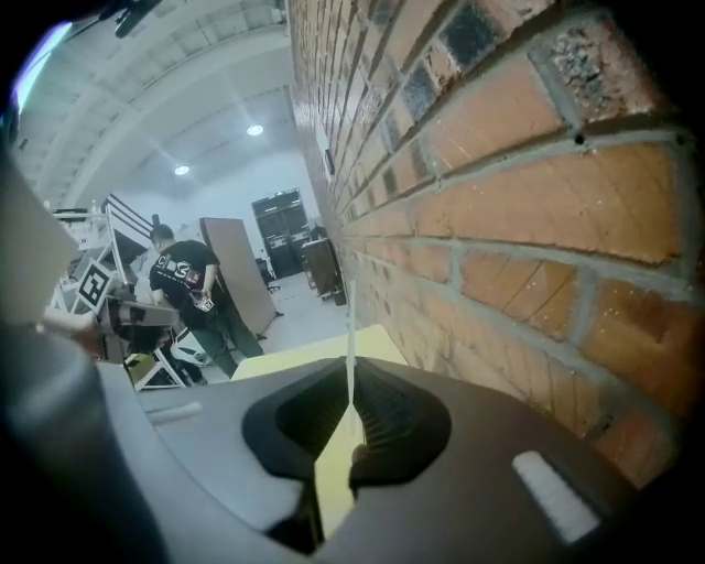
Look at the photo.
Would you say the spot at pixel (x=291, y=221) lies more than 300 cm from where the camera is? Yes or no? Yes.
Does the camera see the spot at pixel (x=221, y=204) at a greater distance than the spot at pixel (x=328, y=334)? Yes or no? Yes.
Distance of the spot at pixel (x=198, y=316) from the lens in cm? Approx. 108.5 cm.
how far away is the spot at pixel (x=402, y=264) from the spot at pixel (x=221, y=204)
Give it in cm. Approx. 616.2 cm.
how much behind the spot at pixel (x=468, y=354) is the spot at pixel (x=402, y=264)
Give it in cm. Approx. 12.8 cm.
